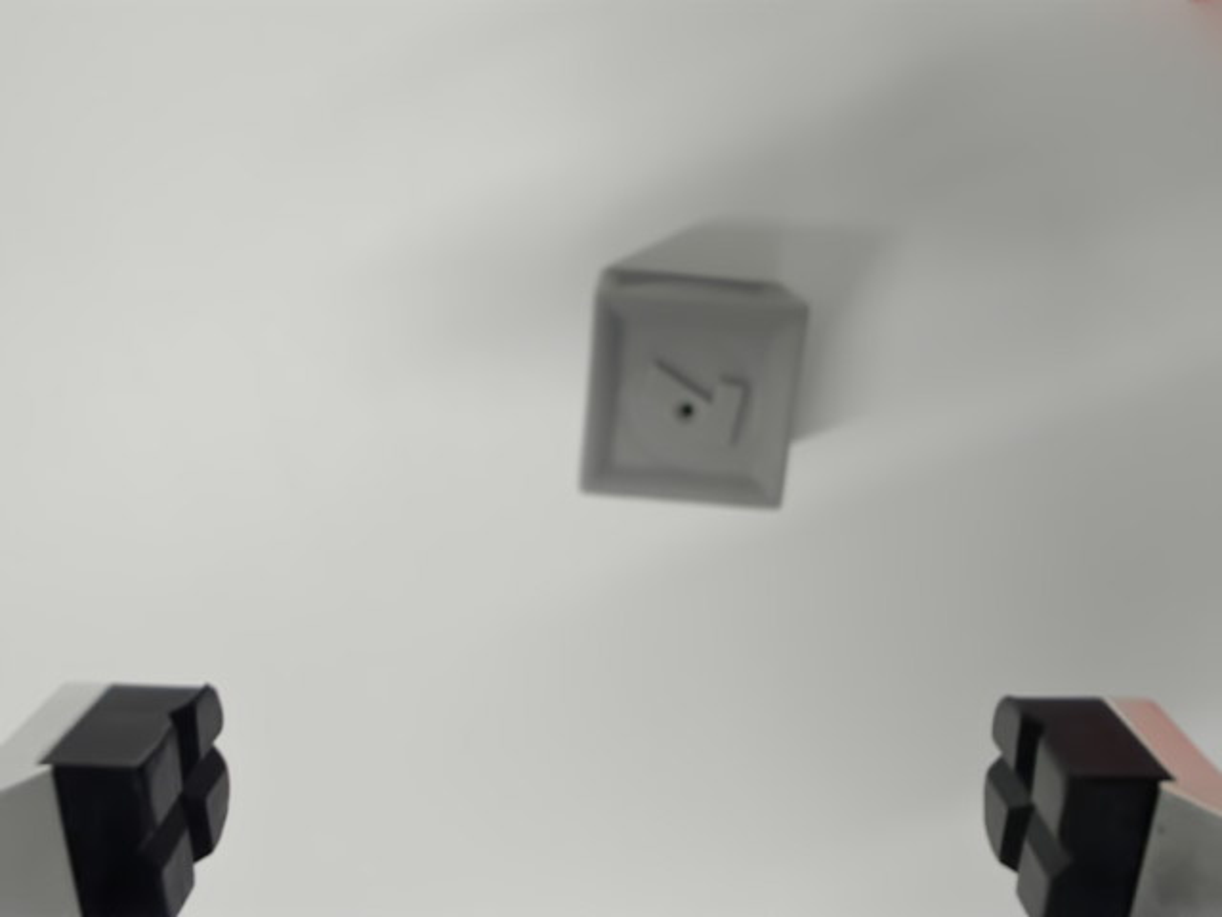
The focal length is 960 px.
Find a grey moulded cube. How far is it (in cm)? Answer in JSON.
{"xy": [697, 354], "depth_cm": 24.4}
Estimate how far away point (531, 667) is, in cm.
32.5
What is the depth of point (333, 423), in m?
0.302
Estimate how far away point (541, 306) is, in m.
0.291
